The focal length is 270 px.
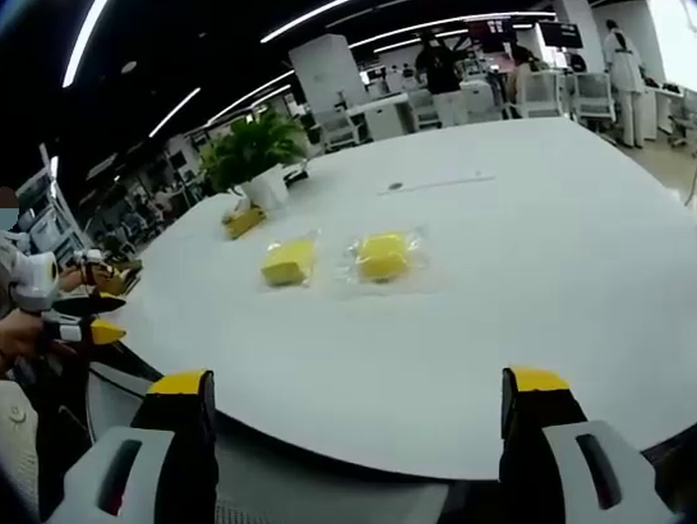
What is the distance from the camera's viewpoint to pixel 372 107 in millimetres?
2896

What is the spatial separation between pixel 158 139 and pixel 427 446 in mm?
6516

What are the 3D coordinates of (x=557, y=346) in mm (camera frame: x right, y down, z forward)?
(219, 92, 211)

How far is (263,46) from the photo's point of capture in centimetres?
385.0

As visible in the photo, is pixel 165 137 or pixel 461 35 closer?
pixel 461 35

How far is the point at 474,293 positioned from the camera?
0.32m

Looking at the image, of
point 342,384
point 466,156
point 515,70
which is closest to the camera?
point 342,384

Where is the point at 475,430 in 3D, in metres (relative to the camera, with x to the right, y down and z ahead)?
(0.114, 0.154, 0.190)

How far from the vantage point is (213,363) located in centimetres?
38.3

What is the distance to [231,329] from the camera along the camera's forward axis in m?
0.44

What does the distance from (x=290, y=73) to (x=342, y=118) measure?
274.3 centimetres

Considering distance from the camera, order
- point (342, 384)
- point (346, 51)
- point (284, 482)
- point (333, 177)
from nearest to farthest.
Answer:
1. point (284, 482)
2. point (342, 384)
3. point (333, 177)
4. point (346, 51)

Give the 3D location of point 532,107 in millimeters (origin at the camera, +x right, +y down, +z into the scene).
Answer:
(1721, -1438, 1777)

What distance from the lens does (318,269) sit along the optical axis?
49.6 cm

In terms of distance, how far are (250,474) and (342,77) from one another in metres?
6.01

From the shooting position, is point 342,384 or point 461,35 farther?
point 461,35

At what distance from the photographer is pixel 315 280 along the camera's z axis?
46.7 cm

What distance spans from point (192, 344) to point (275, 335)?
20.8 centimetres

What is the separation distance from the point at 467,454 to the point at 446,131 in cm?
112.8

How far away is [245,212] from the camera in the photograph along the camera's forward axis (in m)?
0.79

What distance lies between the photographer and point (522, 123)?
0.81m

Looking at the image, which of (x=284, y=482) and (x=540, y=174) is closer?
(x=284, y=482)

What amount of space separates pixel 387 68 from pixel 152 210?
5.86m
